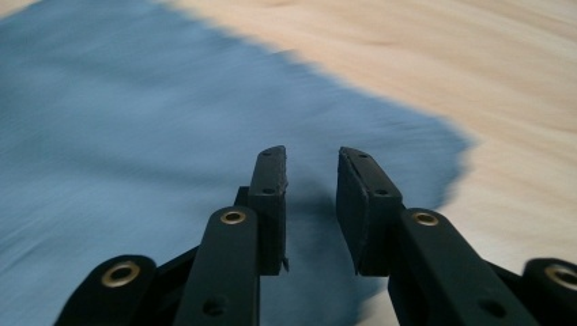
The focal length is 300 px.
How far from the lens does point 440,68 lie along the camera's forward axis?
15.2 cm

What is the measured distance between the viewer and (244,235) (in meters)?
0.06

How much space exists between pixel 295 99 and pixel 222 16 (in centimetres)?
7.3

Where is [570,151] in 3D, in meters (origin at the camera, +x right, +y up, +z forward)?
(0.125, 0.005, 0.130)

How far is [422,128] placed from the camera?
0.14 meters

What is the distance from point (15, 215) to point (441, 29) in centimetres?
22.0

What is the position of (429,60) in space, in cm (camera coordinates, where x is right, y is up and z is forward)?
(7.4, 5.4, 15.5)

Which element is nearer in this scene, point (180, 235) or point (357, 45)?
point (180, 235)

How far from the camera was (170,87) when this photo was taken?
145 millimetres

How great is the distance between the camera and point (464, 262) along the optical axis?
0.06 m

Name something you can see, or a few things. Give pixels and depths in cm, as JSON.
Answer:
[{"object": "cloth", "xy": [135, 122], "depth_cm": 13.6}]

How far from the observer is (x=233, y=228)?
66 mm

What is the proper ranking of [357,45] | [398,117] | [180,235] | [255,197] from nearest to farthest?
[255,197] → [180,235] → [398,117] → [357,45]

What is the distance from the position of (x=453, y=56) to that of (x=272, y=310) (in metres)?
0.15

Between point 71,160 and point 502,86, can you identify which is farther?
point 502,86

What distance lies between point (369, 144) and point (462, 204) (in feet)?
0.14

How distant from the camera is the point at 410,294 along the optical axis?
0.06 metres

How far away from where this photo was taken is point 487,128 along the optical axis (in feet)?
0.44
